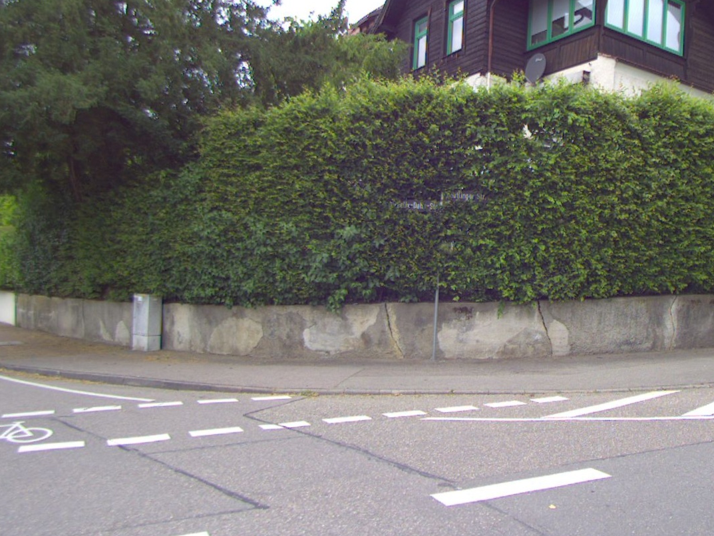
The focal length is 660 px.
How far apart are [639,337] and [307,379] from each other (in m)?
6.36

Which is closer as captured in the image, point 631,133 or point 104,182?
point 631,133

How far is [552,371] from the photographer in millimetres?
10033

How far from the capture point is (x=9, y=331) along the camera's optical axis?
64.6ft

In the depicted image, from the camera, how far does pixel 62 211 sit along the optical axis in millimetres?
17575

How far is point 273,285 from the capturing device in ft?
42.0

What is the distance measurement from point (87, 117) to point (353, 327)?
7136 millimetres

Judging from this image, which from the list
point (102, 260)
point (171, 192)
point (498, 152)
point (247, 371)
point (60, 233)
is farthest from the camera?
point (60, 233)

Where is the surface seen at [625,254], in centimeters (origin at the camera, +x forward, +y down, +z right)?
(1142, -24, 487)

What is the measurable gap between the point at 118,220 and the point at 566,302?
396 inches

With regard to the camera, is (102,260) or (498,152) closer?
(498,152)

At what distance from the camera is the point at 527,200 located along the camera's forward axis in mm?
11283

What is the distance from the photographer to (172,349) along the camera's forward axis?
14620 millimetres

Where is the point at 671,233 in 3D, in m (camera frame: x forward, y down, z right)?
(11.49, -0.61, 5.78)

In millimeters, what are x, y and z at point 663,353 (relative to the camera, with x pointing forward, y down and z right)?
(11126, 1477, 5463)

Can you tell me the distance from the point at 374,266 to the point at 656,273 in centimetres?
517

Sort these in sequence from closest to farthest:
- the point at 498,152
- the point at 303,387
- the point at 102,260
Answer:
the point at 303,387, the point at 498,152, the point at 102,260

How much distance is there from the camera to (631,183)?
10939 millimetres

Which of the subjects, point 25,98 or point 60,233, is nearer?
point 25,98

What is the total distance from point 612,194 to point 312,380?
6090 mm

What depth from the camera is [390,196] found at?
11.8 meters

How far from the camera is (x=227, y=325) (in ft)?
45.2

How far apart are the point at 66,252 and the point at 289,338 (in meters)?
7.98
